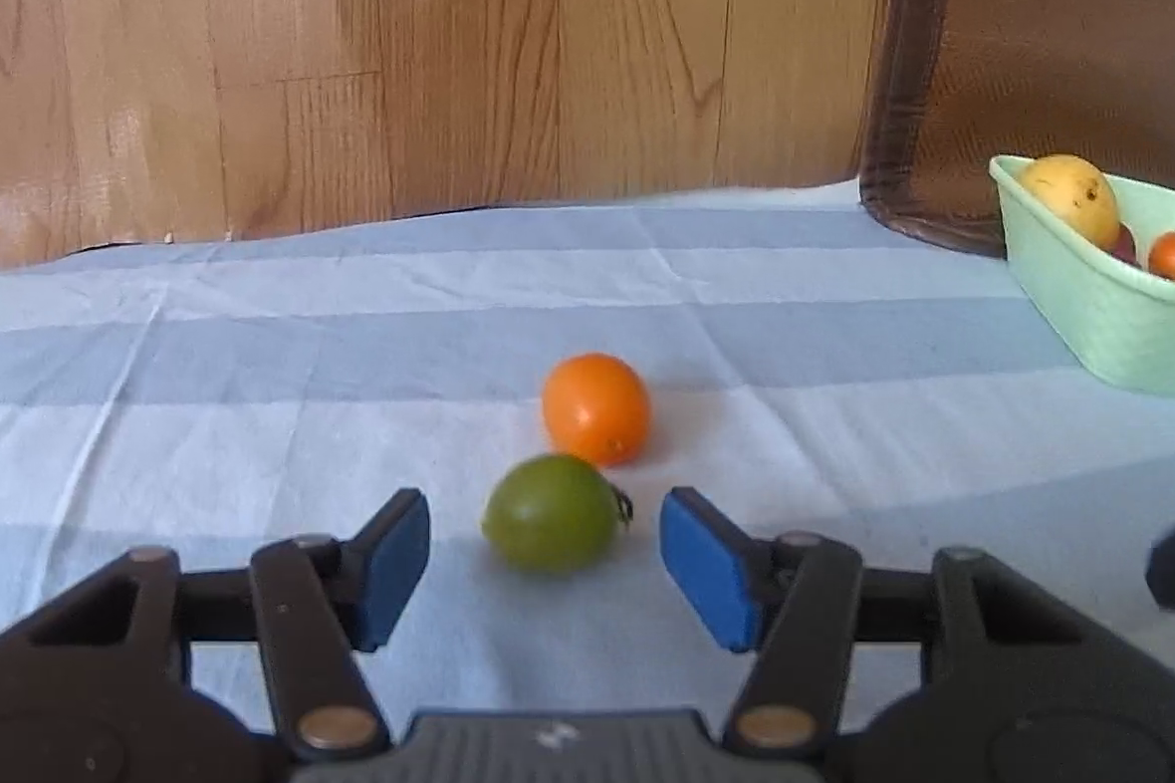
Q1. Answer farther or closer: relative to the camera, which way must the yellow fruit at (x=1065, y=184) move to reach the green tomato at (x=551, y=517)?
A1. closer

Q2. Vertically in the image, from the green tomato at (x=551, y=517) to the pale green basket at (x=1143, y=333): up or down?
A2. up

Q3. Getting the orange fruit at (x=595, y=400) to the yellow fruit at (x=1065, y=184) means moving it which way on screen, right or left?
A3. right

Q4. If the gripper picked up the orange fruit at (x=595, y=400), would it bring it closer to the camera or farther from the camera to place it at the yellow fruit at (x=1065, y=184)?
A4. farther

